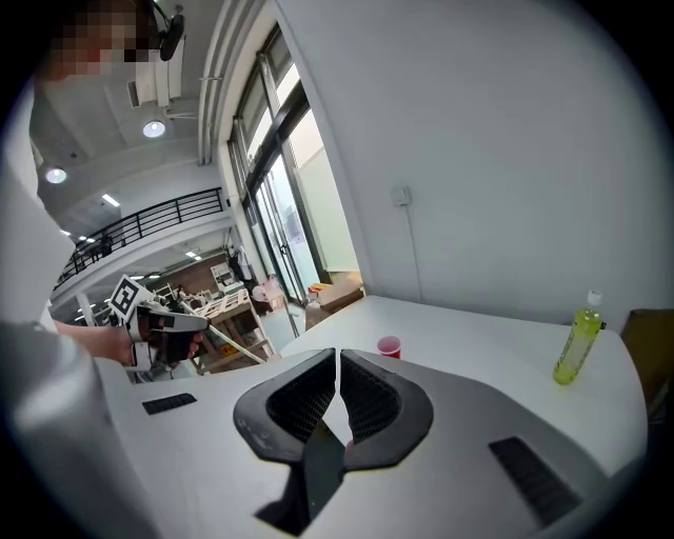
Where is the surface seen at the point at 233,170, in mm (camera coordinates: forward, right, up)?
(3261, -2714, 2612)

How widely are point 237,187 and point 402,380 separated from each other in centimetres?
471.3

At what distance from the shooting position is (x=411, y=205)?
25.30 inches

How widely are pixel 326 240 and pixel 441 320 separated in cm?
135.6

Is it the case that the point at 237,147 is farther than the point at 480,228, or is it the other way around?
the point at 237,147

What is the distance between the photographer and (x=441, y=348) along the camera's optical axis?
40.5 centimetres

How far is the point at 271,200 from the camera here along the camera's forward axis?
7.378ft

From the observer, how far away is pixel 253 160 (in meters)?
2.105

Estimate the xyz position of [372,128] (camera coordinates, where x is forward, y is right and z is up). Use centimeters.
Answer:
(60.7, 16.0, 68.3)

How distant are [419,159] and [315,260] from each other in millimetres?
1495

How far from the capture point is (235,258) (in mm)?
3330

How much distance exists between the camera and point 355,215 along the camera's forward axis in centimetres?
87.4

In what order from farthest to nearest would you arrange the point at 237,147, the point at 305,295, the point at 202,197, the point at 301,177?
the point at 202,197
the point at 237,147
the point at 305,295
the point at 301,177

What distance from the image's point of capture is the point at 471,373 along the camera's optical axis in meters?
0.290

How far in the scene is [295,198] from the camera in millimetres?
1695

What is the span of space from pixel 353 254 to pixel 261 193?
2.147 m

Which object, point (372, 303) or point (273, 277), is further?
point (273, 277)
